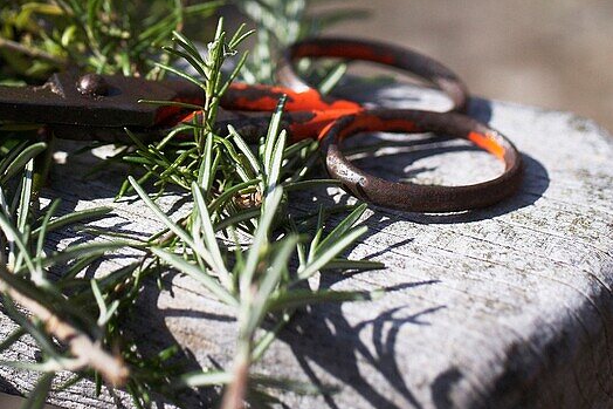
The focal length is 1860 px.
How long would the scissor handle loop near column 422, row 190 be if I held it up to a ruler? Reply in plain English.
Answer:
It measures roughly 5.6 cm.
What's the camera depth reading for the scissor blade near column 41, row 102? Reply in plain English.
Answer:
Depth: 51.6 cm.
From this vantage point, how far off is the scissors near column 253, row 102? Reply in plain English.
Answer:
That's 54.2 cm.
